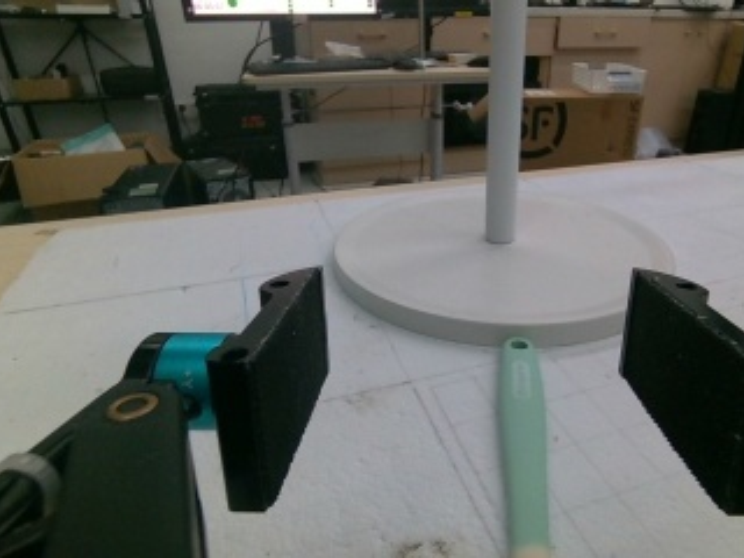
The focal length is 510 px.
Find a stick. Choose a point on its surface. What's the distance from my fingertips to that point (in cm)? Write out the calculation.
Where the fingertips would meet: pixel (471, 312), depth ≈ 11.4 cm
Stick: pixel (528, 445), depth ≈ 17.7 cm
Forward = object depth - fingertip depth = 17.7 - 11.4 = 6.3 cm
Right of the fingertips ≈ 2.6 cm
Down from the fingertips ≈ 5.1 cm
Straight-line distance = √(forward² + right² + down²) = √(6.3² + 2.6² + 5.1²) = 8.5 cm
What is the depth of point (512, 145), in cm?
29.0
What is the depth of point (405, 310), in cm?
24.9
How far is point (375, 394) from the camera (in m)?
0.208
